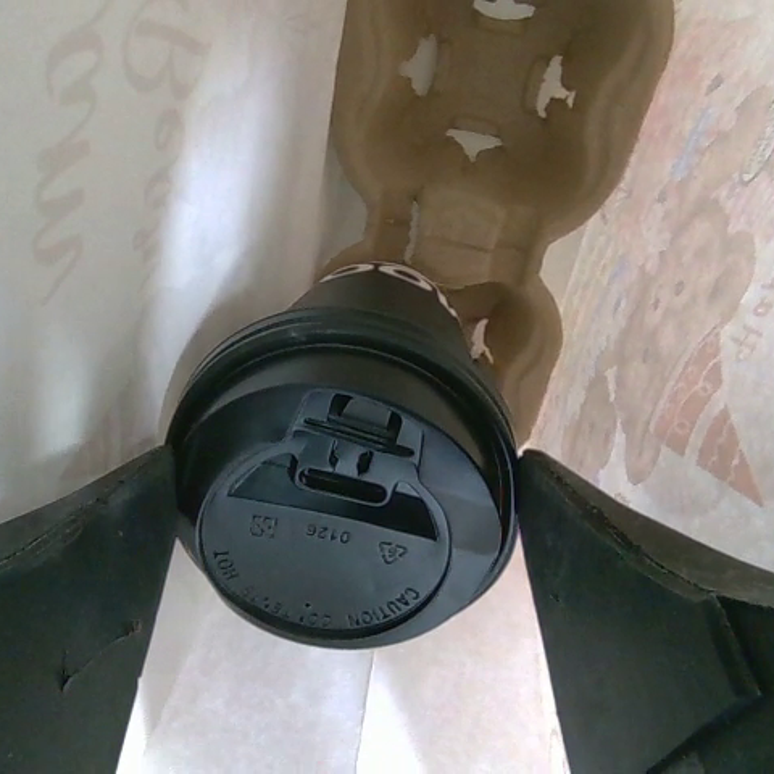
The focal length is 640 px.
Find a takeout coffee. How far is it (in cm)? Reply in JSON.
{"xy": [352, 550], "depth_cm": 14.0}
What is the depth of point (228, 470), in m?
0.14
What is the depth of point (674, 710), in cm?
7.1
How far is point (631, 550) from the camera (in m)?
0.09
